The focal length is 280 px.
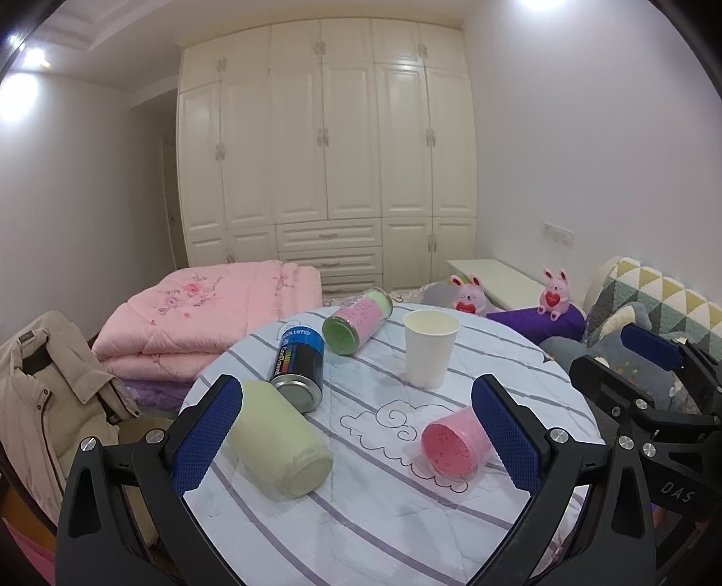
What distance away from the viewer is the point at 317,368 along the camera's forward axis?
1.065 feet

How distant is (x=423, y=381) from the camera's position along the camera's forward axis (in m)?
0.34

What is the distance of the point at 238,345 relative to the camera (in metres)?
0.45

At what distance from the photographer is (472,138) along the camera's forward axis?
179.9cm

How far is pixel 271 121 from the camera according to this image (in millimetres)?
1683

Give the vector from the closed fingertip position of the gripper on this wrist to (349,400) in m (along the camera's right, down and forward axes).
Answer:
(-0.006, 0.094, 0.200)

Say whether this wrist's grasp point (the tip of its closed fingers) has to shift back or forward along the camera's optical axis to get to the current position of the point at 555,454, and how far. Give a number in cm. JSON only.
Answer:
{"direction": "back", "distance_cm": 7.6}

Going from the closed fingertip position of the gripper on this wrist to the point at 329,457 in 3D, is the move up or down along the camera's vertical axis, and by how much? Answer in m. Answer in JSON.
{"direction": "down", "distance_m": 0.101}

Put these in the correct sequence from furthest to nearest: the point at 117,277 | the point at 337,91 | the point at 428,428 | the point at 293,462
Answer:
the point at 117,277 → the point at 337,91 → the point at 428,428 → the point at 293,462

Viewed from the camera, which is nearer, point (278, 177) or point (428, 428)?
point (428, 428)

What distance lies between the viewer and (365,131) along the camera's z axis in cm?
176.1

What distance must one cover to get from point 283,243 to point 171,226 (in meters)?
2.24

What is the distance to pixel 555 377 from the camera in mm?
315

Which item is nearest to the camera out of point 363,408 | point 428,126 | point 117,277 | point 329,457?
point 329,457

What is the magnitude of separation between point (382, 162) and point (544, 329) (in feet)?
5.28

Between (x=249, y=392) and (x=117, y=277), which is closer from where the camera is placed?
(x=249, y=392)

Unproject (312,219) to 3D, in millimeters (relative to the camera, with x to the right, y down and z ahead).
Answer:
(-315, -570, 1983)

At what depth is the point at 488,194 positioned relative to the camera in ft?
5.91

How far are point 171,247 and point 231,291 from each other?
2.83 m

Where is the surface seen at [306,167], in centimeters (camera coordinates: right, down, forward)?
(-35.1, -93.6, 183.7)

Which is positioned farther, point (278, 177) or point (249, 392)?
point (278, 177)

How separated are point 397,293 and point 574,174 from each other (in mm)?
1323

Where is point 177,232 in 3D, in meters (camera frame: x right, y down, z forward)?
(-2.373, -0.854, 3.115)

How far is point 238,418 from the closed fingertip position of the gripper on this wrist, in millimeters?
155

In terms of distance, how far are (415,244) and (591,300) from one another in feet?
4.85

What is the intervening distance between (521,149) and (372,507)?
1.83 metres

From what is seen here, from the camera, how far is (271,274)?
1.42m
